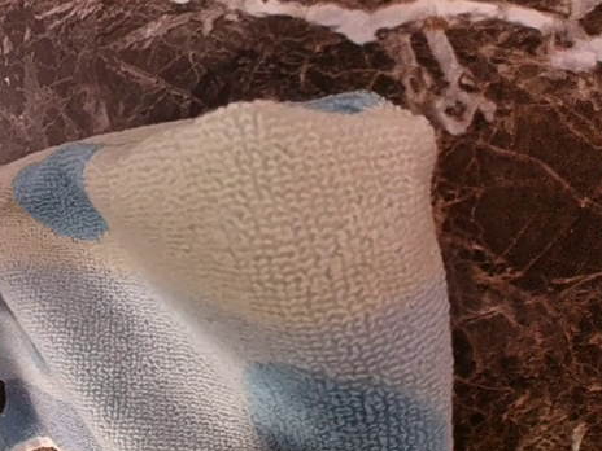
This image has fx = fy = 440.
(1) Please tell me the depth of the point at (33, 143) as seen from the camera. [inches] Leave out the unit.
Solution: 5.8
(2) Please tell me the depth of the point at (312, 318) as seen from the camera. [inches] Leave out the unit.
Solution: 2.4
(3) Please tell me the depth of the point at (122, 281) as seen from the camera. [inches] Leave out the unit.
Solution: 4.0
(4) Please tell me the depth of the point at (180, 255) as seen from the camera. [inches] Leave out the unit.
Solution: 2.7
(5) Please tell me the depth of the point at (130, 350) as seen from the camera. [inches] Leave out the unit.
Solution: 4.0
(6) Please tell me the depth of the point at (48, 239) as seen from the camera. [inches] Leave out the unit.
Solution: 4.3
